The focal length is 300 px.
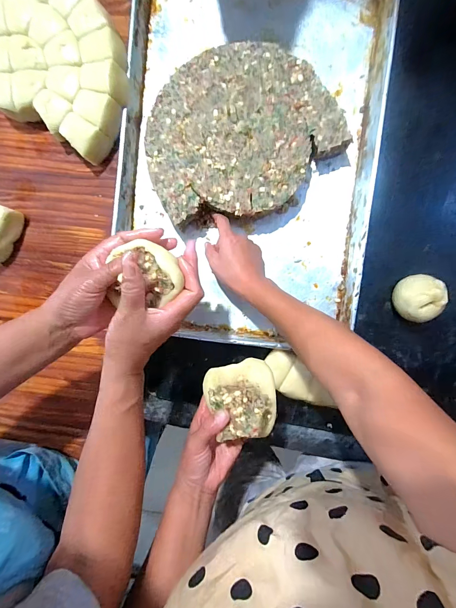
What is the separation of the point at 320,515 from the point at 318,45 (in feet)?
2.212

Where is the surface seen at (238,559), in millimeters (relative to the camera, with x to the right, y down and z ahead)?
(10, 246, 286)

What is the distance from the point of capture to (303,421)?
53.3cm

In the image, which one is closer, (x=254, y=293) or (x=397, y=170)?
(x=254, y=293)

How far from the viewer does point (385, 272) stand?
50.7 cm

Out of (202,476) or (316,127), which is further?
(316,127)

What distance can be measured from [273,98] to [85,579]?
2.067 ft

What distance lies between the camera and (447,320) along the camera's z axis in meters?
0.505

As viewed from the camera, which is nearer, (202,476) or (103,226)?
(202,476)

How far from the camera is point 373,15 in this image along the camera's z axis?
1.594 feet

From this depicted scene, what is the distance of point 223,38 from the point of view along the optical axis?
1.651 feet

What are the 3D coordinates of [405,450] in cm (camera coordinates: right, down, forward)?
(13.9, 11.4, 23.3)

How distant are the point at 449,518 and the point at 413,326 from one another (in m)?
0.377

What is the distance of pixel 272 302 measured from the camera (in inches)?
15.79

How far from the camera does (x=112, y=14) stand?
0.479 m

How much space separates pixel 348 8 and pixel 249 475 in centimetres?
87.5

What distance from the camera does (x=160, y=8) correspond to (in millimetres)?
500

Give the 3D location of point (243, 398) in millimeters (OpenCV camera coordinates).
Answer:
(19, 116, 366)

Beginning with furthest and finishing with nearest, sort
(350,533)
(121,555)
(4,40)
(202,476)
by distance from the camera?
(4,40) > (202,476) > (121,555) > (350,533)

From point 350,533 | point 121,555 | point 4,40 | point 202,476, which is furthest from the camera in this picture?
point 4,40

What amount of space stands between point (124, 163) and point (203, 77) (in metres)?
0.179

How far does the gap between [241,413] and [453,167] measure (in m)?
0.528

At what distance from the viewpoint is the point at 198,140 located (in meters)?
0.460
